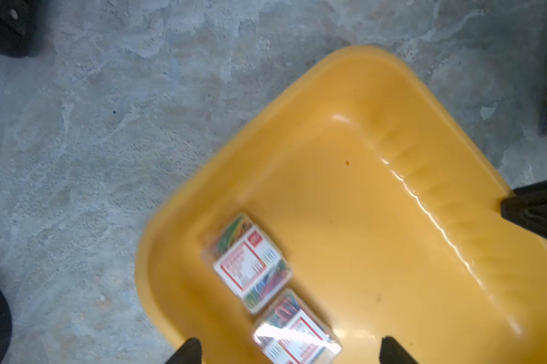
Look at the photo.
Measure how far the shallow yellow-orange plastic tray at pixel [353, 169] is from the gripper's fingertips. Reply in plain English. 18.2 cm.
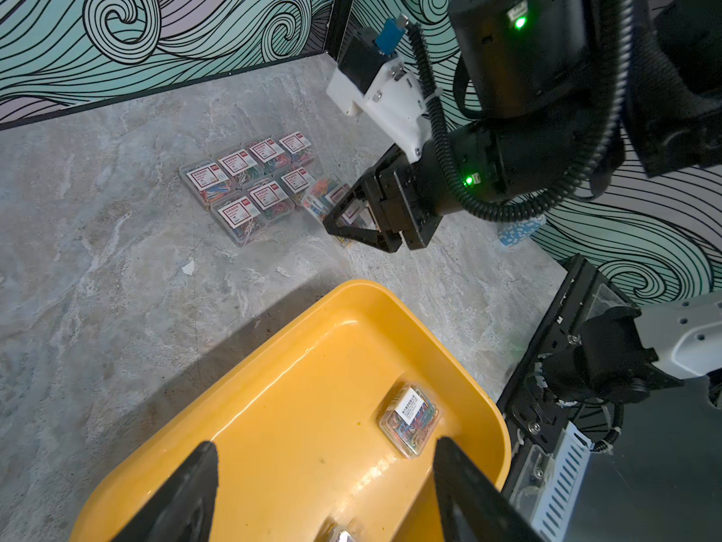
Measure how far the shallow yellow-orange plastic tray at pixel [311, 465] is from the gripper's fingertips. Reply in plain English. 25.8 cm.
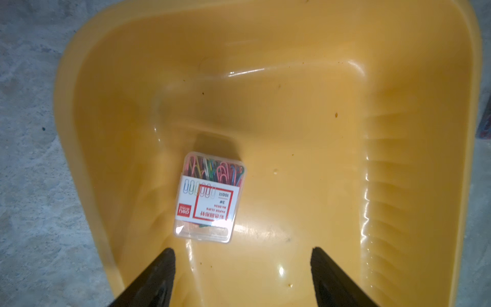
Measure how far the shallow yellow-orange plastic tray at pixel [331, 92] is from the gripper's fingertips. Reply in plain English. 16.2 cm.
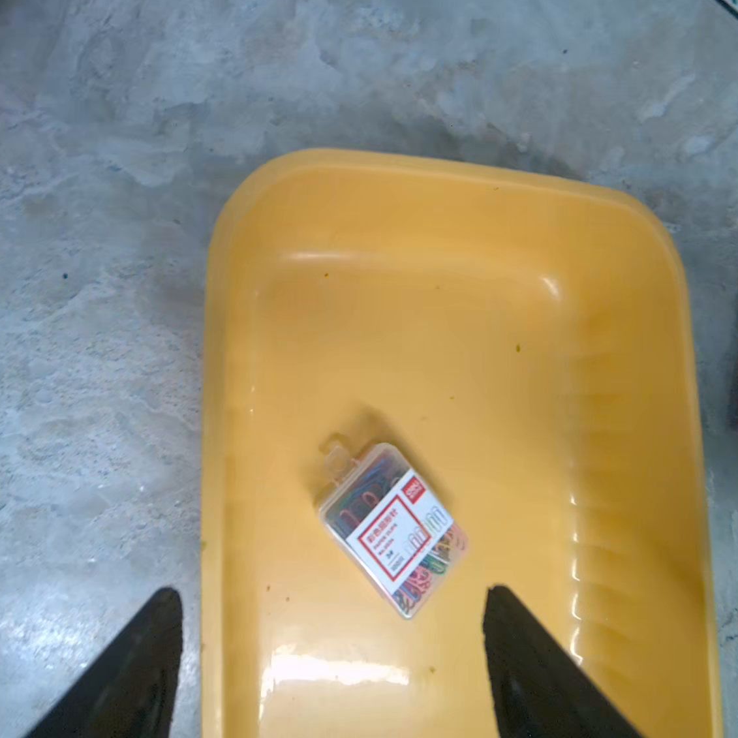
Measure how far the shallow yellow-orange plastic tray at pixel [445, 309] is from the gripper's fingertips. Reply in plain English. 20.2 cm.
